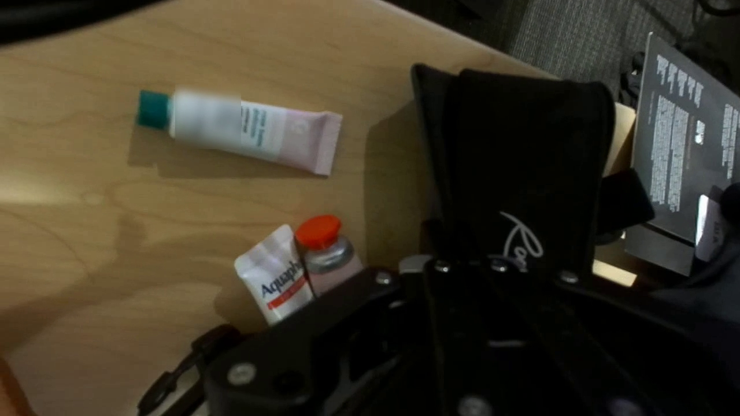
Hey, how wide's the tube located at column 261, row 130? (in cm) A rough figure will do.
Somewhere near 2 centimeters.
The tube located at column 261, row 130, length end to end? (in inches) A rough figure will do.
Roughly 3 inches at its longest.
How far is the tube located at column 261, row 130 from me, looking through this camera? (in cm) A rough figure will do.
15 centimeters, roughly.
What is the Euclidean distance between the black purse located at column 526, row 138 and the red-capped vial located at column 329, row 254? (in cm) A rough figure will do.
That's roughly 9 centimeters.
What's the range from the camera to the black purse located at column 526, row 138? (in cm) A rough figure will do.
About 16 centimeters.
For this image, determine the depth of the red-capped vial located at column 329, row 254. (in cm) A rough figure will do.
The depth is 16 centimeters.
